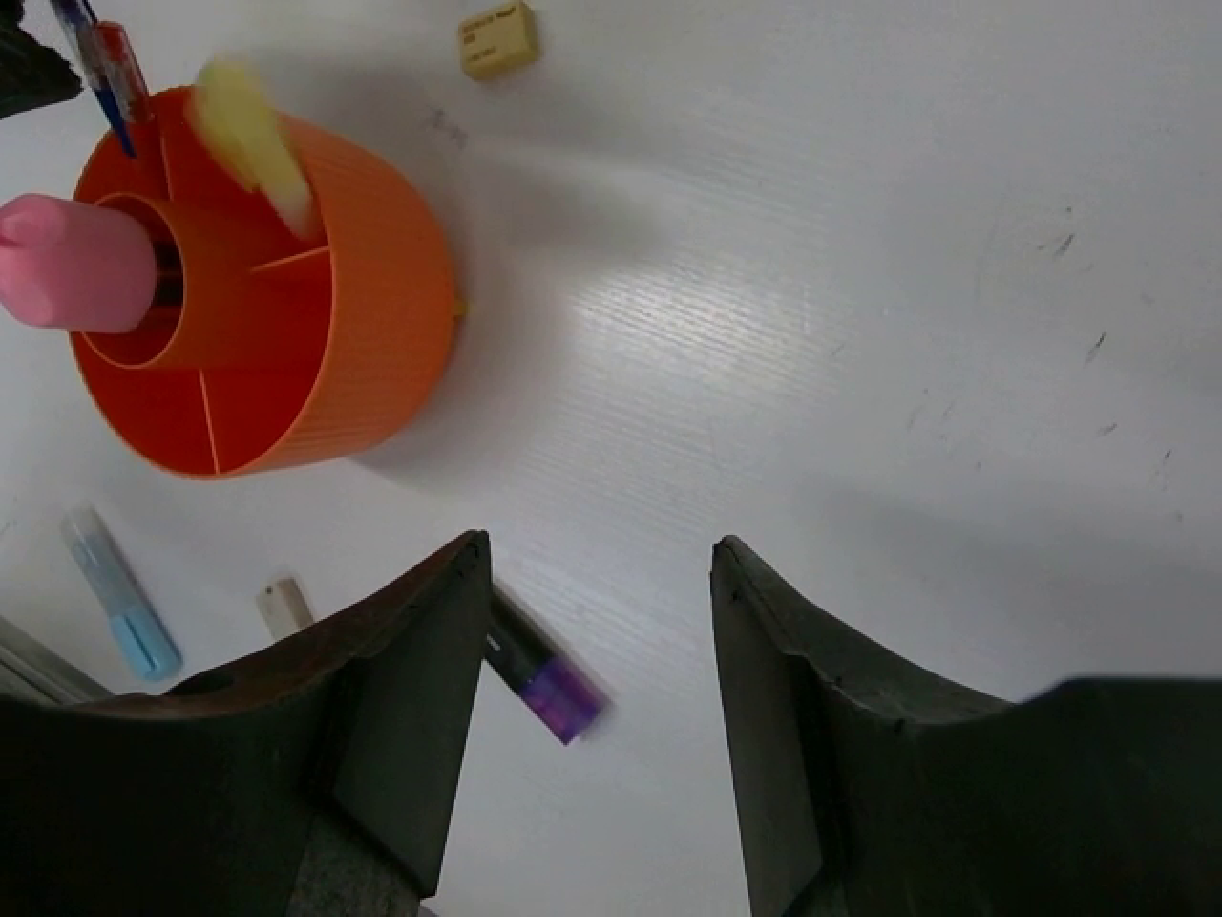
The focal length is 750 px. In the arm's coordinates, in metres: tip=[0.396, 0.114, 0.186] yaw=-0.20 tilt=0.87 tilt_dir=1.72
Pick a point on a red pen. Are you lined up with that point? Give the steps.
Red pen: pixel (125, 69)
Where the gripper would land if lowered vertically: (771, 474)
Gap right in the image ~ -0.204 m
Gap up in the image ~ 0.144 m
Image right, in the arm's axes = (cos(yaw), sin(yaw)) = (cos(-0.20), sin(-0.20)) = (0.980, -0.199)
Image up, in the arm's axes = (-sin(yaw), cos(yaw)) = (0.199, 0.980)
Move = gap right * image right + gap up * image up = -0.204 * (0.980, -0.199) + 0.144 * (0.199, 0.980) = (-0.171, 0.182) m
New position = tip + move = (0.396, 0.114) + (-0.171, 0.182) = (0.225, 0.296) m
Distance to move = sqrt((-0.171)**2 + 0.182**2) = 0.250 m
Lined up (within 0.02 m)? 0.250 >= 0.02, so no
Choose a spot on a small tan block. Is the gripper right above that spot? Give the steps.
Small tan block: pixel (497, 39)
Where the gripper would land if lowered vertically: (771, 474)
Gap right in the image ~ -0.116 m
Gap up in the image ~ 0.183 m
Image right, in the arm's axes = (cos(yaw), sin(yaw)) = (cos(-0.20), sin(-0.20)) = (0.980, -0.199)
Image up, in the arm's axes = (-sin(yaw), cos(yaw)) = (0.199, 0.980)
Move = gap right * image right + gap up * image up = -0.116 * (0.980, -0.199) + 0.183 * (0.199, 0.980) = (-0.077, 0.202) m
New position = tip + move = (0.396, 0.114) + (-0.077, 0.202) = (0.319, 0.316) m
Distance to move = sqrt((-0.077)**2 + 0.202**2) = 0.216 m
Lined up (within 0.02 m)? 0.216 >= 0.02, so no
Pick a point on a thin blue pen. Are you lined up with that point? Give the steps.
Thin blue pen: pixel (86, 42)
Where the gripper would land if lowered vertically: (771, 474)
Gap right in the image ~ -0.209 m
Gap up in the image ~ 0.150 m
Image right, in the arm's axes = (cos(yaw), sin(yaw)) = (cos(-0.20), sin(-0.20)) = (0.980, -0.199)
Image up, in the arm's axes = (-sin(yaw), cos(yaw)) = (0.199, 0.980)
Move = gap right * image right + gap up * image up = -0.209 * (0.980, -0.199) + 0.150 * (0.199, 0.980) = (-0.175, 0.189) m
New position = tip + move = (0.396, 0.114) + (-0.175, 0.189) = (0.221, 0.303) m
Distance to move = sqrt((-0.175)**2 + 0.189**2) = 0.258 m
Lined up (within 0.02 m)? 0.258 >= 0.02, so no
